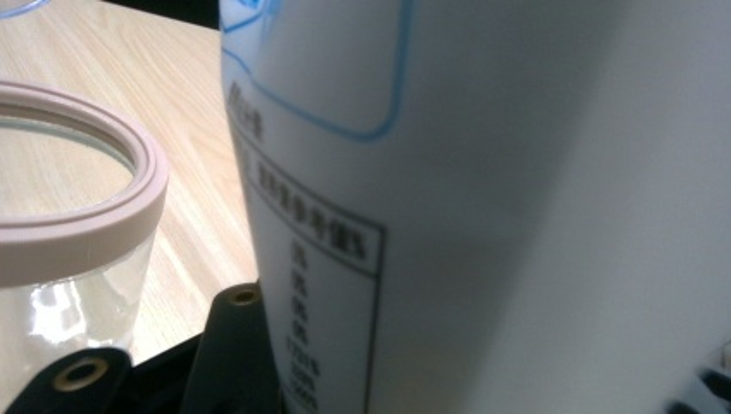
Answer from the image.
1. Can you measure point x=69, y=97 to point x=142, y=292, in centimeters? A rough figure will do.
About 10cm.
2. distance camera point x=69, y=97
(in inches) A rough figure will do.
Estimated at 5in.
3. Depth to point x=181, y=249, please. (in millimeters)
It's roughly 223mm from the lens.
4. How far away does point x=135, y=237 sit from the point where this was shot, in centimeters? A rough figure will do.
About 11cm.
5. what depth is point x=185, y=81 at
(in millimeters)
Close to 384mm.
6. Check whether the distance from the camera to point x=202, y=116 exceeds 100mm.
Yes.
